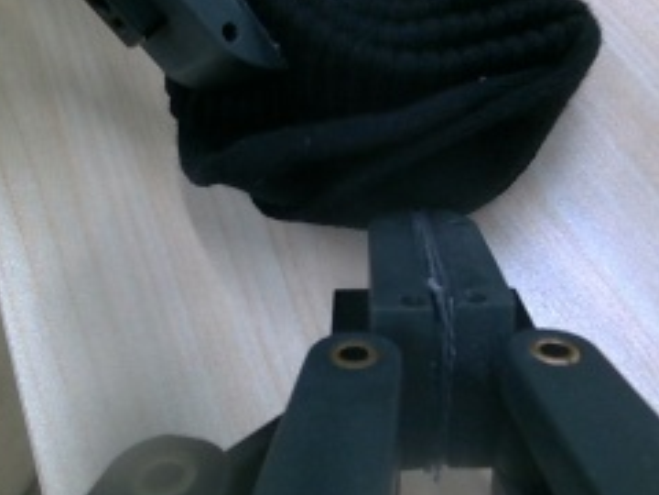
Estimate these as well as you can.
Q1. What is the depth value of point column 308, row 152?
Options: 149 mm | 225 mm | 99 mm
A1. 99 mm

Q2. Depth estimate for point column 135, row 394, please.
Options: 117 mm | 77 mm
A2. 117 mm

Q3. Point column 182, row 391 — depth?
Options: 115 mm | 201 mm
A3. 115 mm

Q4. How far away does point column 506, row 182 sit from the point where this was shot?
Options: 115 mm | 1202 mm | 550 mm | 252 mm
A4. 115 mm

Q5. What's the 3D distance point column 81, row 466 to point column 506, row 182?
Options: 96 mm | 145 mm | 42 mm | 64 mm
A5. 96 mm

